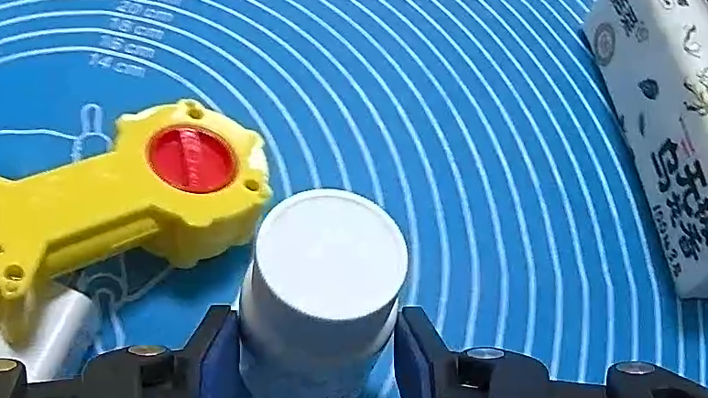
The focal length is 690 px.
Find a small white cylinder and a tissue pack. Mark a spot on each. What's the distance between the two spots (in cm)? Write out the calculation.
Small white cylinder: at (330, 262), depth ≈ 12.6 cm
Tissue pack: at (701, 97), depth ≈ 20.4 cm
Difference across the image ≈ 13.3 cm
Depth difference = 20.4 − 12.6 = 7.8 cm
Distance = √(difference across the image² + depth difference²) = √(13.3² + 7.8²) = 15.4 cm
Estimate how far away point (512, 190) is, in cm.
23.3
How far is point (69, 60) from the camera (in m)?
0.237
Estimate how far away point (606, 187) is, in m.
0.241
